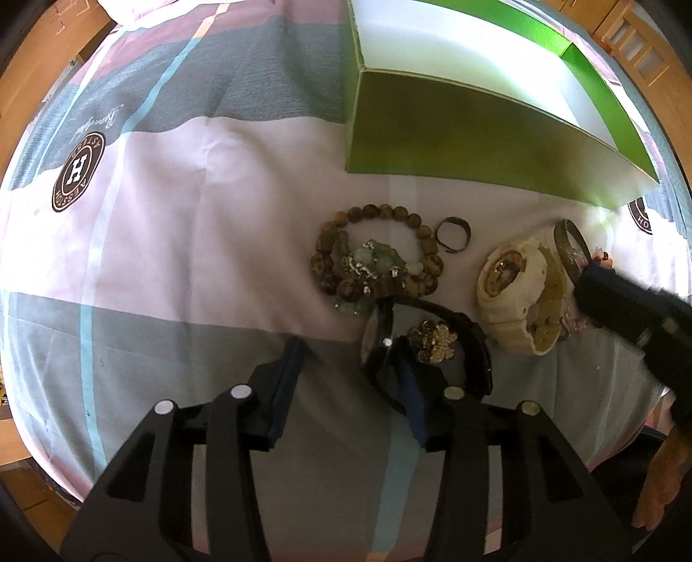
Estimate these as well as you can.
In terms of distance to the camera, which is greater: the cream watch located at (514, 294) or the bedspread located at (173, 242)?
It's the bedspread.

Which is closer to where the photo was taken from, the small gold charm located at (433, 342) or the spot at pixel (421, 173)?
Should be the small gold charm located at (433, 342).

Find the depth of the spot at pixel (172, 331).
It's about 0.119 m away.

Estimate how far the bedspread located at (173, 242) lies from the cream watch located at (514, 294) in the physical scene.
That's roughly 0.178 m.

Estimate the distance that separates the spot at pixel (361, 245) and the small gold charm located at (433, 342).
Around 0.060 m.

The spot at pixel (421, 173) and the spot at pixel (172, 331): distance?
Looks like 0.166 m.

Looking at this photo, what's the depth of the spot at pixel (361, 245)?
It's 0.135 m away.

